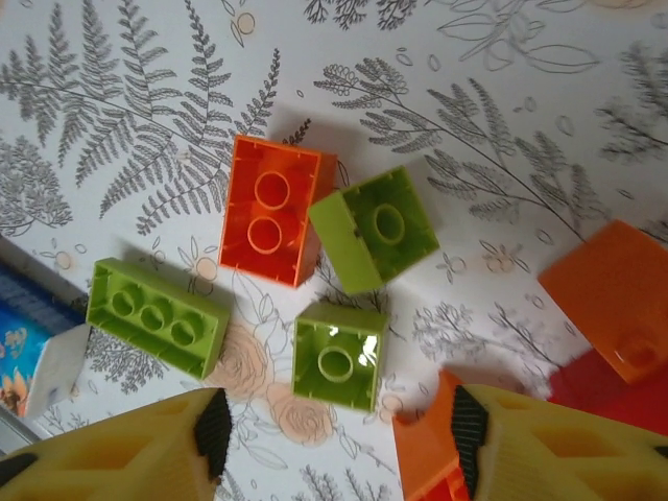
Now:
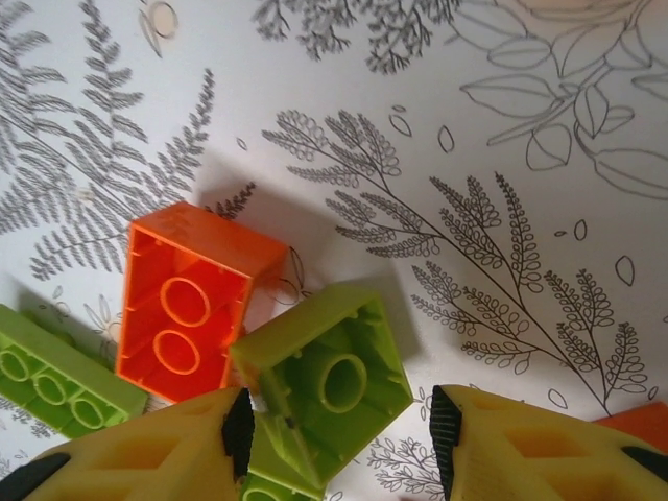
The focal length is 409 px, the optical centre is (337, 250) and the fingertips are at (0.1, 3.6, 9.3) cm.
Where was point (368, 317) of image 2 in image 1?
[400, 186]
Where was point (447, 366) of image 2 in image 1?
[461, 229]
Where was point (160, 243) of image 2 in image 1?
[256, 146]
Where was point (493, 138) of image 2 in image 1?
[462, 56]
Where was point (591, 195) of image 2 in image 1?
[531, 80]
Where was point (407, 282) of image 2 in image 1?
[423, 168]
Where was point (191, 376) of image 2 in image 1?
[275, 252]
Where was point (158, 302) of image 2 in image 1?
[252, 196]
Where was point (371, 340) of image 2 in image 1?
[404, 205]
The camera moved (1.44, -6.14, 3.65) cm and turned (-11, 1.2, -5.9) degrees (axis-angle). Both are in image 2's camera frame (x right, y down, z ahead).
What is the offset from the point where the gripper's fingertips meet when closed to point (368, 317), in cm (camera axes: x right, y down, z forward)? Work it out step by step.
Match in image 1: (400, 186)
Lens distortion: small
Without the rotation = (400, 186) rotated by (11, -1.2, 5.9) degrees = (405, 109)
Disparity in y = 109 - 317 = -208 px
Pixels from centre = 109 - 250 = -141 px
Depth = (focal length * move down - pixels from centre * move ahead) / disparity = (409 * (-6.14) - (-141) * 3.65) / (-208) = (-2511.26 - (-514.65)) / (-208) = -1996.61 / (-208) = 9.6 cm
Right of the camera = (x - centre x) * depth / focal length = (368 - 337) * 9.6 / 409 = 0.7 cm
Down from the camera = (y - centre y) * depth / focal length = (317 - 250) * 9.6 / 409 = 1.6 cm
From the fingertips = (right, down, depth) - fingertips = (0.7, 1.6, 9.6) - (0.1, 3.6, 9.3) = (0.6, -2.0, 0.3) cm
Between the fingers? maybe
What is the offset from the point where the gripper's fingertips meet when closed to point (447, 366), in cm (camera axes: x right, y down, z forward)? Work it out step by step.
Match in image 1: (461, 229)
Lens distortion: small
Without the rotation = (461, 229) rotated by (11, -1.2, 5.9) degrees = (460, 162)
Disparity in y = 162 - 366 = -204 px
Pixels from centre = 162 - 250 = -88 px
Depth = (focal length * move down - pixels from centre * move ahead) / disparity = (409 * (-6.14) - (-88) * 3.65) / (-204) = (-2511.26 - (-321.2)) / (-204) = -2190.06 / (-204) = 10.7 cm
Right of the camera = (x - centre x) * depth / focal length = (447 - 337) * 10.7 / 409 = 2.9 cm
Down from the camera = (y - centre y) * depth / focal length = (366 - 250) * 10.7 / 409 = 3.0 cm
From the fingertips = (right, down, depth) - fingertips = (2.9, 3.0, 10.7) - (0.1, 3.6, 9.3) = (2.8, -0.6, 1.4) cm
Between the fingers? maybe
